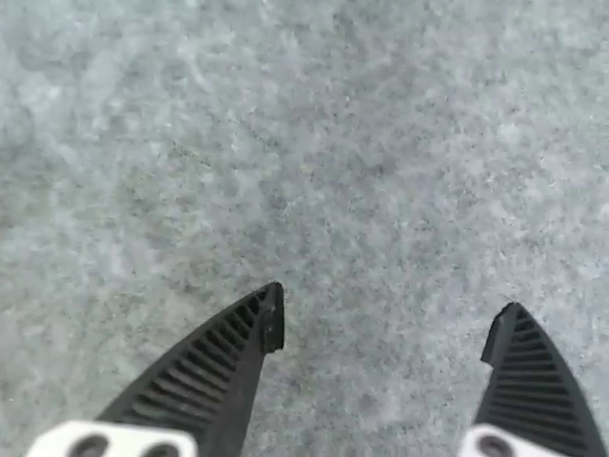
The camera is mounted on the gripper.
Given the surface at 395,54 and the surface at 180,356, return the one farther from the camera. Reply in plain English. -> As for the surface at 395,54 and the surface at 180,356, the farther away is the surface at 395,54.
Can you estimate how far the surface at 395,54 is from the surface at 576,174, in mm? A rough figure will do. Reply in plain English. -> In the real scene, the surface at 576,174 and the surface at 395,54 are separated by 81mm, point to point.
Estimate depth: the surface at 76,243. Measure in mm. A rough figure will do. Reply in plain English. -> The distance from the camera to the surface at 76,243 is 132mm.
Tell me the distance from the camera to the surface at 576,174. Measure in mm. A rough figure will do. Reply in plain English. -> The scene depth at the surface at 576,174 is 161mm.
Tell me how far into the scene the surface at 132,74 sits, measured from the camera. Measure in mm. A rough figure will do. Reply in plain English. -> Measured from the camera, the surface at 132,74 is 138mm away.
